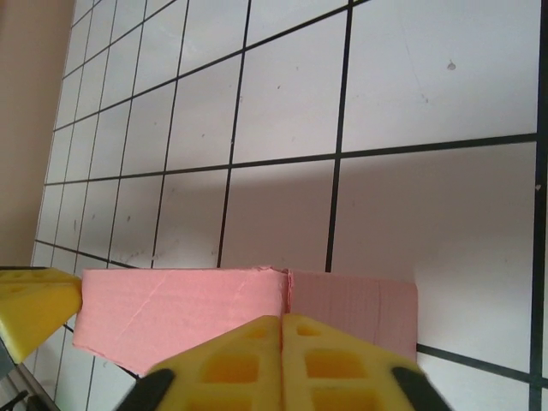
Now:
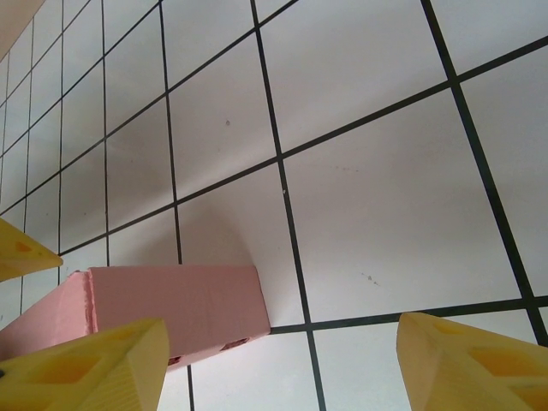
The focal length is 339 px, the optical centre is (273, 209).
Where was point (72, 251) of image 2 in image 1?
[181, 173]
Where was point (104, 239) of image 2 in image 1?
[224, 171]
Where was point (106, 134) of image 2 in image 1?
[246, 46]
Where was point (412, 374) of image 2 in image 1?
on the gripper
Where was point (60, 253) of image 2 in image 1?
[164, 171]
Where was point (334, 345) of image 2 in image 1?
out of view
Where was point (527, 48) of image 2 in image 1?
out of view
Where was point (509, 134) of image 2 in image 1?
out of view
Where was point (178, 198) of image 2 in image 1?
[342, 149]
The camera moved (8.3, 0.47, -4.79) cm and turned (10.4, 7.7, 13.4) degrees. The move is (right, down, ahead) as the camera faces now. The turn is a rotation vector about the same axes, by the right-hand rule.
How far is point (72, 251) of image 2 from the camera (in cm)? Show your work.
Match in image 1: (181, 173)
Lens distortion: small
With the camera's turn undone = (181, 173) rotated by (-10.4, -7.7, -13.4) degrees = (131, 263)
Parallax in x = 131 - 72 = 59 px
Pixels from centre = 131 - 273 = -142 px
Depth = (focal length · move right - pixels from centre · move ahead) / parallax = (339 · 8.3 - (-142) · (-4.79)) / 59 = (2813.7 - 680.18) / 59 = 2133.52 / 59 = 36.2 cm
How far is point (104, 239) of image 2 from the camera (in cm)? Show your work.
Match in image 1: (224, 171)
Lens distortion: small
With the camera's turn undone = (224, 171) rotated by (-10.4, -7.7, -13.4) degrees = (176, 250)
Parallax in x = 176 - 104 = 72 px
Pixels from centre = 176 - 273 = -97 px
Depth = (focal length · move right - pixels from centre · move ahead) / parallax = (339 · 8.3 - (-97) · (-4.79)) / 72 = (2813.7 - 464.63) / 72 = 2349.07 / 72 = 32.6 cm
